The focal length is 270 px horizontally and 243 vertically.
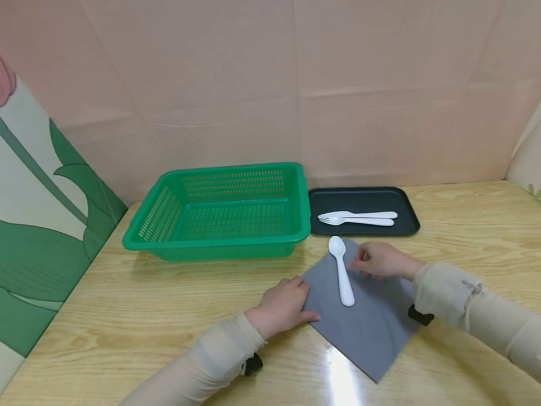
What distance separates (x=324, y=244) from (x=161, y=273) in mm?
345

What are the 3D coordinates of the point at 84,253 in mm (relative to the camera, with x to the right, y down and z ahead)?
(-401, 121, 577)

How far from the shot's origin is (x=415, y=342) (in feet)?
1.32

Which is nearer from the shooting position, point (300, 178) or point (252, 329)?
point (252, 329)

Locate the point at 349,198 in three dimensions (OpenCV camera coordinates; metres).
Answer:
(0.195, -0.012, 0.656)

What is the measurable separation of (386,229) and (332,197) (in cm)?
15.1

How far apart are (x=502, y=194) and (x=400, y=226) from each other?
0.29 meters

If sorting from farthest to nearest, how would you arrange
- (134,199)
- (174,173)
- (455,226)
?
(134,199) → (174,173) → (455,226)

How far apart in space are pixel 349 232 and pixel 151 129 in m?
0.49

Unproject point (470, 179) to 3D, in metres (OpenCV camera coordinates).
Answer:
(0.505, -0.067, 0.672)

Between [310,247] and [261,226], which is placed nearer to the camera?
[310,247]

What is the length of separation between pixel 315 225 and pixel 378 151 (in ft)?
0.78

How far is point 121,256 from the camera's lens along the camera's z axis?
602 millimetres

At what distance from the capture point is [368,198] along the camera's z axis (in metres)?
0.65

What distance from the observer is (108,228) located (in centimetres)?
66.0

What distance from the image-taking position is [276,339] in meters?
0.42

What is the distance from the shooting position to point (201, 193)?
2.296 ft

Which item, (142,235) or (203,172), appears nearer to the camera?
(142,235)

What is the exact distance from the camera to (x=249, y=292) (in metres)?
0.49

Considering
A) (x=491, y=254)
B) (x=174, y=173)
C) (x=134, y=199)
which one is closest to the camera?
(x=491, y=254)

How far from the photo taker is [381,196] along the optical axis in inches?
25.58

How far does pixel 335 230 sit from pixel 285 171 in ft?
0.63

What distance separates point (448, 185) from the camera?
2.227ft
